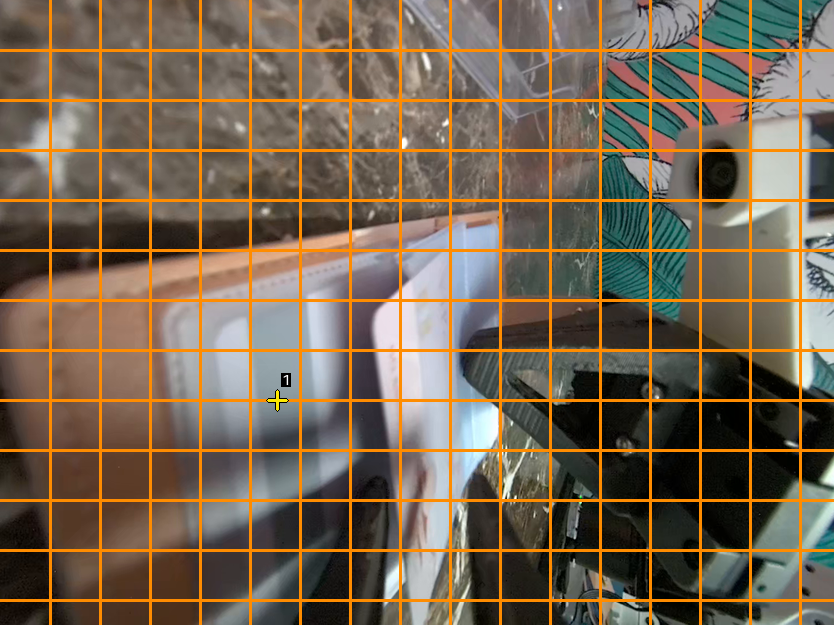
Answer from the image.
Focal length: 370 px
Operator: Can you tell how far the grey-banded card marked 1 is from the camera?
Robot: The camera is 66mm from the grey-banded card marked 1.
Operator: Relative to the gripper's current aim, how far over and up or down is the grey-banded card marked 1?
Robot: You'd go 25mm left and 40mm up.
